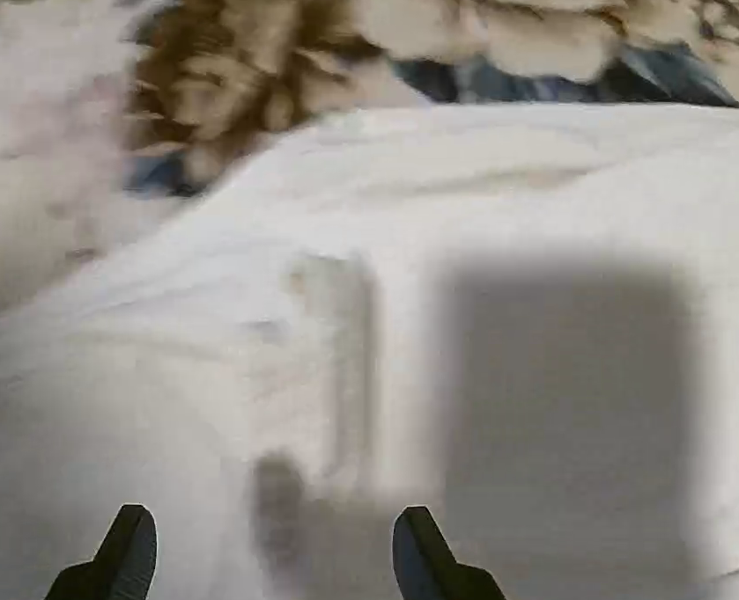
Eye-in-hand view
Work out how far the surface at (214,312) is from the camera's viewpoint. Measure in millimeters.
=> Approximately 230 mm
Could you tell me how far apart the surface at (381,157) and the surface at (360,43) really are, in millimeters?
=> Approximately 83 mm
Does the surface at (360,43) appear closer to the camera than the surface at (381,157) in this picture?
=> No
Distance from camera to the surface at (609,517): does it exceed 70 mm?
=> Yes
